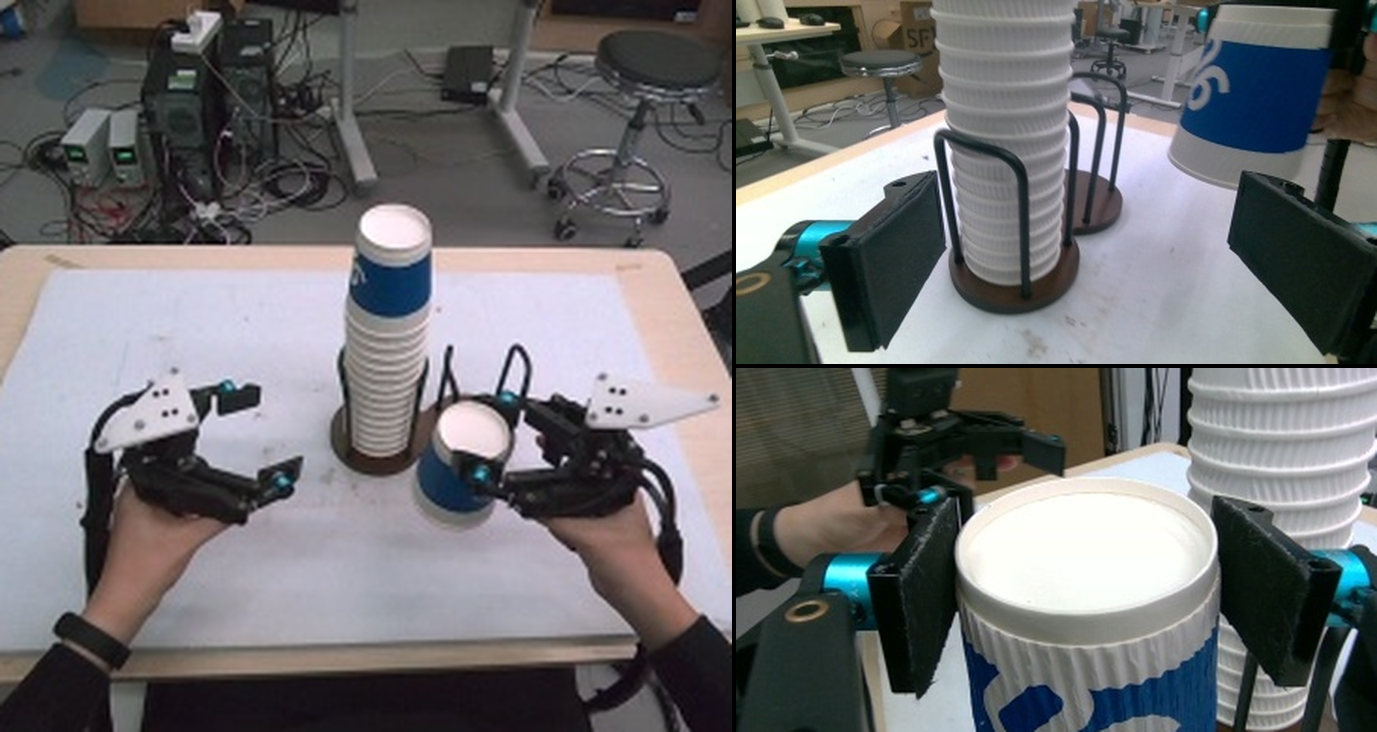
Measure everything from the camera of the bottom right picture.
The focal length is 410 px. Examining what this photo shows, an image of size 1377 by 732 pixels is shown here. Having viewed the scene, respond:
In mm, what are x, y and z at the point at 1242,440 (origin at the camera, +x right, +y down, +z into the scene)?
(76, -45, 167)

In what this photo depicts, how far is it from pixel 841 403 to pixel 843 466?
1.155 ft

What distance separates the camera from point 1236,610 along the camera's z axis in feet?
0.309

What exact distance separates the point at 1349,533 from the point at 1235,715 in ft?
0.394

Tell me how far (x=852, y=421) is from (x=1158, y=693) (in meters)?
2.543

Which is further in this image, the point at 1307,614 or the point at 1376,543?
the point at 1376,543

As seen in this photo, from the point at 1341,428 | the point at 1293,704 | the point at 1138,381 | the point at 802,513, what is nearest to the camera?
the point at 1341,428

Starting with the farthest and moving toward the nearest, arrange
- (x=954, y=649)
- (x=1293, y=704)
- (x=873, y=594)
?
(x=954, y=649) > (x=1293, y=704) > (x=873, y=594)

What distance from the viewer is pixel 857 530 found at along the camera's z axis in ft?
0.946

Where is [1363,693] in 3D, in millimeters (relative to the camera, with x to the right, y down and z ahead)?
(51, 24, 68)

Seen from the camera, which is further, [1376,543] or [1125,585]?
[1376,543]

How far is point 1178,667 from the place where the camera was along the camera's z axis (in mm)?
79

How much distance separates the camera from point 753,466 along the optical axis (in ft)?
6.903

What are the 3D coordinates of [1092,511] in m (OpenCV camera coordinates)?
(0.009, -0.010, 0.102)

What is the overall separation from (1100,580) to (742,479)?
2644mm

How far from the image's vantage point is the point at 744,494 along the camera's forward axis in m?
2.135

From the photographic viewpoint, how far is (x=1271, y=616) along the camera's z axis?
8.2 cm

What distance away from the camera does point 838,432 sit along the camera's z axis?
222.2 cm

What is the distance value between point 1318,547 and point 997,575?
158 mm

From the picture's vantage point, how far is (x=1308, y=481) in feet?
0.537

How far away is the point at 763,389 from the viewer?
6.519ft

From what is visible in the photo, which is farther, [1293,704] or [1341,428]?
[1293,704]

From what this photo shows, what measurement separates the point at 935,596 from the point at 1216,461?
14.3cm
